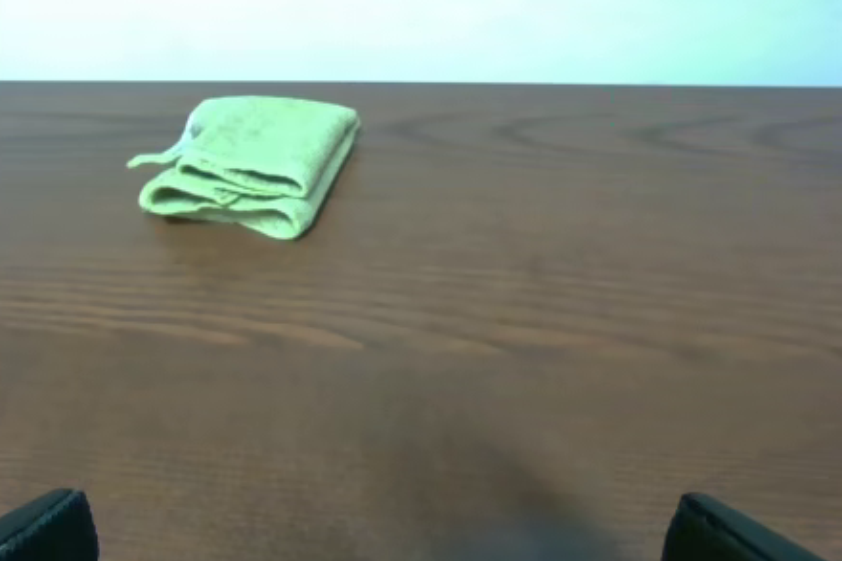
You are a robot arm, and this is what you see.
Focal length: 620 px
The left/right gap between the gripper fingers and the cloth at column 257, row 157 measures 7.5 cm left.
The gripper's remaining advance to be level with the cloth at column 257, row 157 is 33.2 cm.
